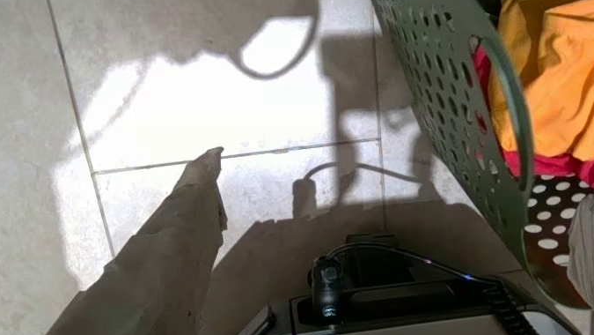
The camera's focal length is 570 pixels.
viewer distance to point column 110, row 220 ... 73.9 cm
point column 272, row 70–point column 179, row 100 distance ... 11.6 cm
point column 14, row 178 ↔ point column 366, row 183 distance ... 42.5 cm
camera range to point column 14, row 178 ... 70.7 cm
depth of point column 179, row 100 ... 70.7 cm
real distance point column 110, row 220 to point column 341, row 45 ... 36.0 cm
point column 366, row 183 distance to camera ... 75.1 cm
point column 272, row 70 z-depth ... 71.1 cm
